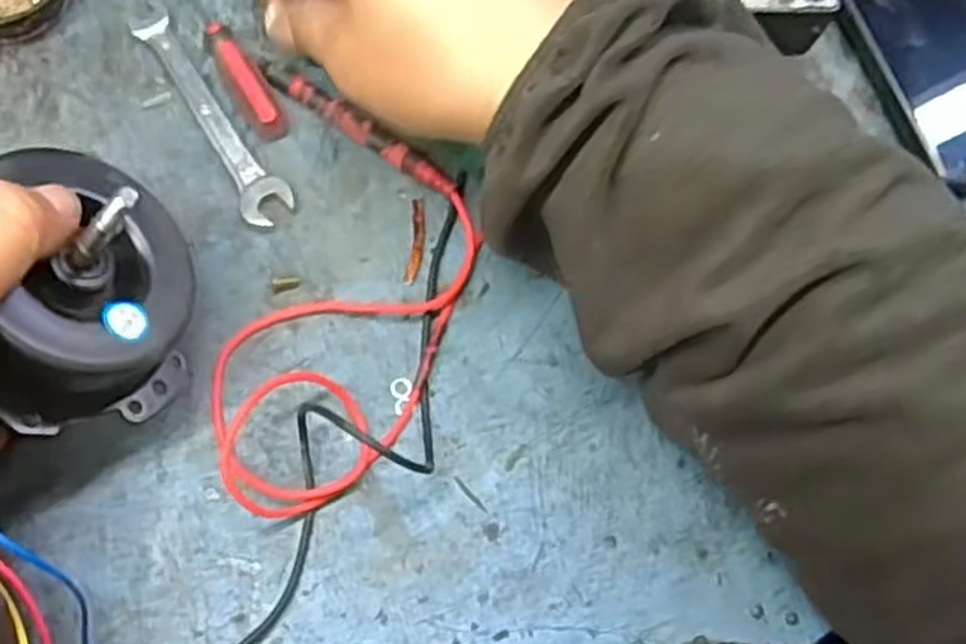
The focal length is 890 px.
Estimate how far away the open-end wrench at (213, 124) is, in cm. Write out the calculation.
Opposite edges: (152, 21), (274, 224)
Physical span across the line of sight ≈ 9.9 cm
Span in the image = √((274 - 152)² + (224 - 21)²) = 237 px
Depth = focal length · physical span / span in the image = 890 · 9.9 / 237 = 37.2 cm
